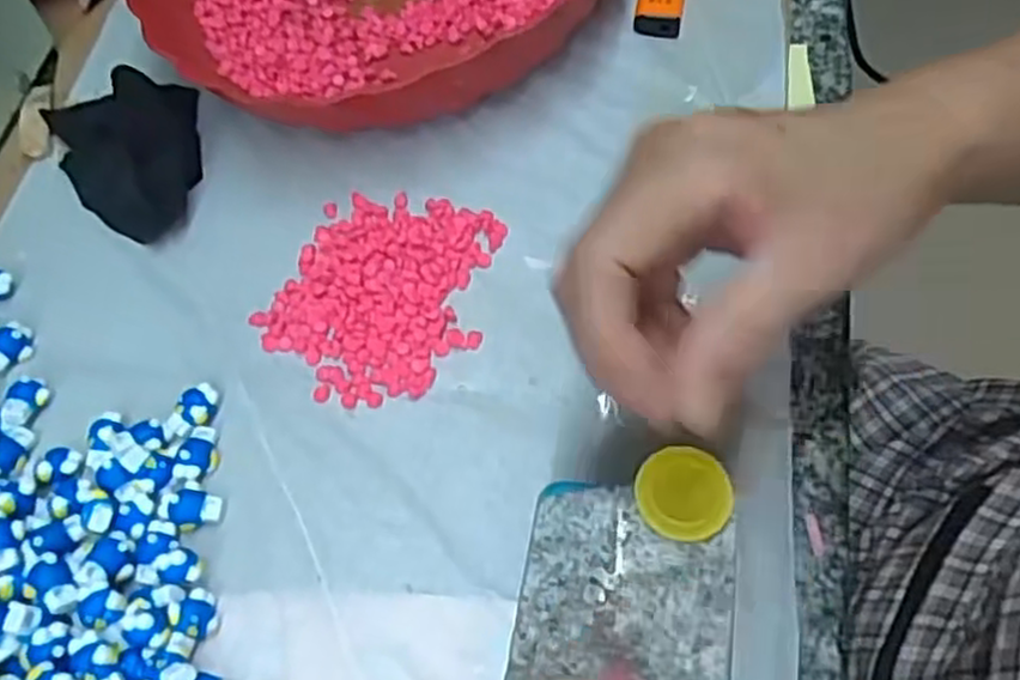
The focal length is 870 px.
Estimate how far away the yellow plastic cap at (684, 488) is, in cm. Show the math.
Edge pixels: (633, 494), (734, 494)
Actual span ≈ 3.0 cm
Span in the image = 734 - 633 = 101 px
Depth = focal length × actual span / span in the image = 870 × 3.0 / 101 = 25.8 cm
